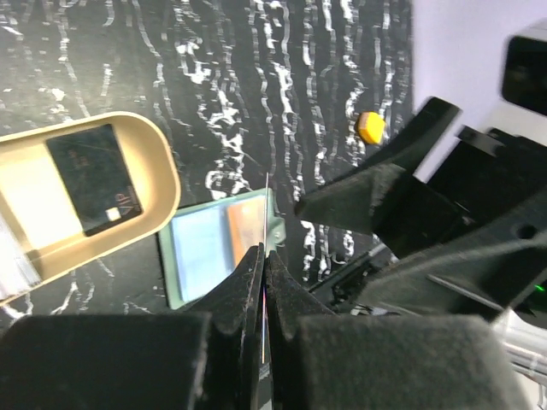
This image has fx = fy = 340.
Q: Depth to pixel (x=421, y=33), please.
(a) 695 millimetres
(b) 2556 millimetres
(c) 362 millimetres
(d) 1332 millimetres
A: a
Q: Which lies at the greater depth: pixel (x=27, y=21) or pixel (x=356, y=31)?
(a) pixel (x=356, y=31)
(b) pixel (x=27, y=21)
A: a
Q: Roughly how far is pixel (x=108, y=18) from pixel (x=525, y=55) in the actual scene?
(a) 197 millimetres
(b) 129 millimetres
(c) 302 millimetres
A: c
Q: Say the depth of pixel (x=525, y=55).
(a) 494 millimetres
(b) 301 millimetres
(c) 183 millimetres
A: c
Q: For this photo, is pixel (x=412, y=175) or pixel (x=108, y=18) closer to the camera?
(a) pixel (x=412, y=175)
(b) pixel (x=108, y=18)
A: a
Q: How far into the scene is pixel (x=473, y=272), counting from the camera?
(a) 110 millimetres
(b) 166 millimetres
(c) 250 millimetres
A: b
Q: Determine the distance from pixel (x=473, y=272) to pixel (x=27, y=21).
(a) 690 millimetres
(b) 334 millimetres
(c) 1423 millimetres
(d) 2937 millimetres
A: b
